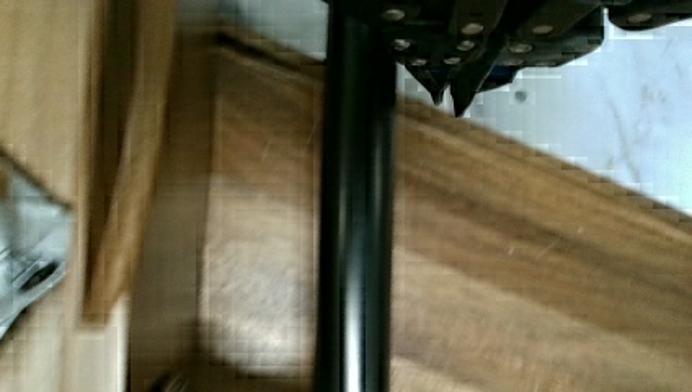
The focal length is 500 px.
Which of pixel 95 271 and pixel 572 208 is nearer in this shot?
pixel 95 271

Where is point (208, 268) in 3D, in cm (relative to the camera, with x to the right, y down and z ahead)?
(-5.6, 3.0, 19.5)

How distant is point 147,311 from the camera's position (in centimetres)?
12.0

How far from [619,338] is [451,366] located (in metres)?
0.077

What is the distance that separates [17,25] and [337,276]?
0.498 ft

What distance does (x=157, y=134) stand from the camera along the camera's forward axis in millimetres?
123

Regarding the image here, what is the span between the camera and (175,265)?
14.9cm

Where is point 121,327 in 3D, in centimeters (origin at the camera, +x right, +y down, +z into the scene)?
(-4.7, 2.7, 10.1)

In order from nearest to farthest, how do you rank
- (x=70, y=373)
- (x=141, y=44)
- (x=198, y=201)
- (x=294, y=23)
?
1. (x=70, y=373)
2. (x=141, y=44)
3. (x=198, y=201)
4. (x=294, y=23)

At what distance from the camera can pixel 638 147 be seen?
253mm

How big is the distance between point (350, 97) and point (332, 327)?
0.209ft

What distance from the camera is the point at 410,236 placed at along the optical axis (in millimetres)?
210

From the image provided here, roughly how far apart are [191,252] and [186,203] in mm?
22

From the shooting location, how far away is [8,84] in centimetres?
17.9

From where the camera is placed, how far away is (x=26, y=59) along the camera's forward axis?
0.596 ft

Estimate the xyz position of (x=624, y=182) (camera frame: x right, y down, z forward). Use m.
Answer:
(0.133, -0.004, 0.249)

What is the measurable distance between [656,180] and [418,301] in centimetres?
14.2

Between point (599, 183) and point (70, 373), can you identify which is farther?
point (599, 183)

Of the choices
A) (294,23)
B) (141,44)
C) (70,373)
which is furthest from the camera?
(294,23)

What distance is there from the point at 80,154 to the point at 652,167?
0.253 metres

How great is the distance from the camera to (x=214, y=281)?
7.68 inches

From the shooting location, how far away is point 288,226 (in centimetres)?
20.3

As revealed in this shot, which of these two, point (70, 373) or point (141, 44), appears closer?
point (70, 373)
